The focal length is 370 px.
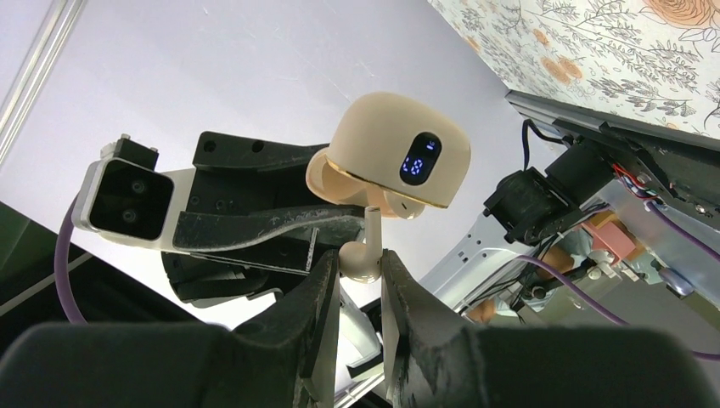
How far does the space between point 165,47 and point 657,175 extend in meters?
0.81

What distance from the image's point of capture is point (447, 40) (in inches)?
27.19

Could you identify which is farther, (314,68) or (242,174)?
(314,68)

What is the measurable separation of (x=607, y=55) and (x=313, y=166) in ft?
0.82

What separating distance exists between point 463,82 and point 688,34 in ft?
1.84

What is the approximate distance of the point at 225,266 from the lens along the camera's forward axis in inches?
11.53

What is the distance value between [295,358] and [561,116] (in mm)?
542

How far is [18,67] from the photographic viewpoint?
28.39 inches

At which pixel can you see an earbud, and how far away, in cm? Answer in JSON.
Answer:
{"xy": [361, 257], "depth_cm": 13.7}

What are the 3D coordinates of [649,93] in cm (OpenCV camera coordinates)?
(20.5, -8.2, 26.0)

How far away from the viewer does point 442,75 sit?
0.71 m

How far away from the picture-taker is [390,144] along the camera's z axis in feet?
0.40

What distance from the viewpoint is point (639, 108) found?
289 mm

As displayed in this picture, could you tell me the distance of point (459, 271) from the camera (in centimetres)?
48.8

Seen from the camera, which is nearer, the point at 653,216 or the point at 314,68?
the point at 653,216

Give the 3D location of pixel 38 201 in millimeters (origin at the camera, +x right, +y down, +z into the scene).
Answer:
(-763, -15, 852)

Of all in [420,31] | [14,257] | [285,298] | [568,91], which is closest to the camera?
[285,298]

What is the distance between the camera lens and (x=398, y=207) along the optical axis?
0.470 feet
